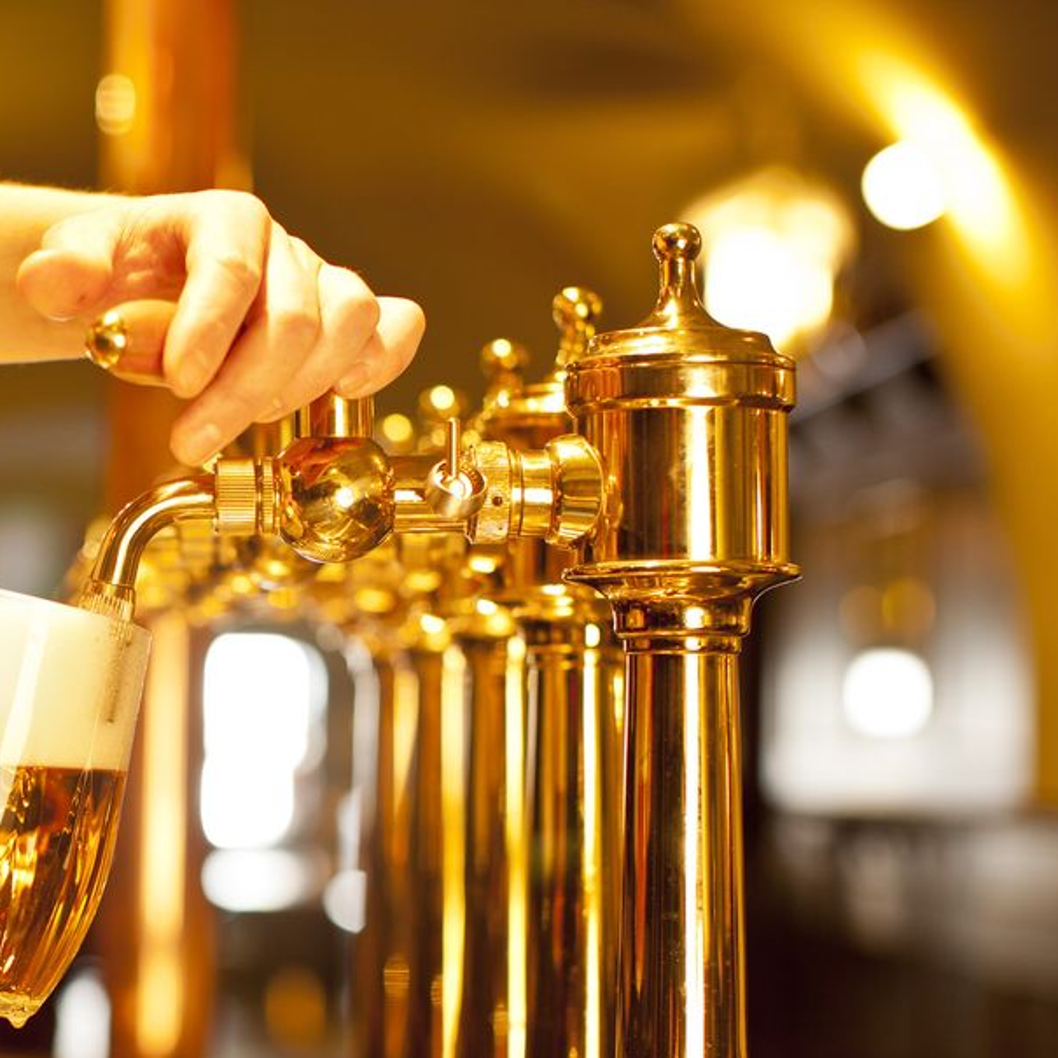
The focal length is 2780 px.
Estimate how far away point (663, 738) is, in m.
0.917
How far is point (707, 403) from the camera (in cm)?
90.4
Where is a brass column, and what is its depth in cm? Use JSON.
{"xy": [684, 812], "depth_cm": 91.2}
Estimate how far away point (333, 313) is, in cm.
99.7
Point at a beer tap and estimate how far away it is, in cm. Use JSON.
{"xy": [259, 480], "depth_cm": 94.9}
